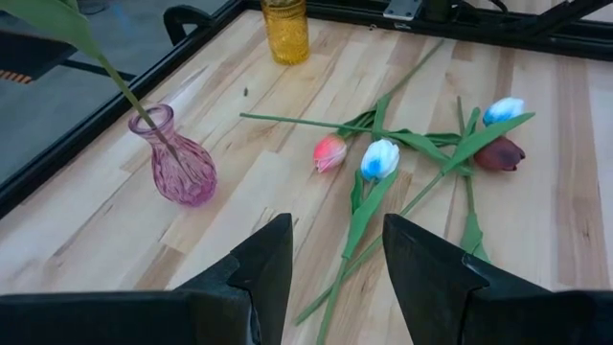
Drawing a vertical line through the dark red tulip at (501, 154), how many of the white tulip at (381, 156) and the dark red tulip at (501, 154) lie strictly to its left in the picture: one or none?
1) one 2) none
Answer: 1
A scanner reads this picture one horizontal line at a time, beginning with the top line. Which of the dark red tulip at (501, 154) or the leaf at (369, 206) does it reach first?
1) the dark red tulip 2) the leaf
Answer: 1
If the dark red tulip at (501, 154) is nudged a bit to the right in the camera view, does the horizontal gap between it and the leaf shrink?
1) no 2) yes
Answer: 1
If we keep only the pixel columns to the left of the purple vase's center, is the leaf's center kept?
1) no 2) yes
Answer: 1
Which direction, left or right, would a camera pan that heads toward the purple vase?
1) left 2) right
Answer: 1
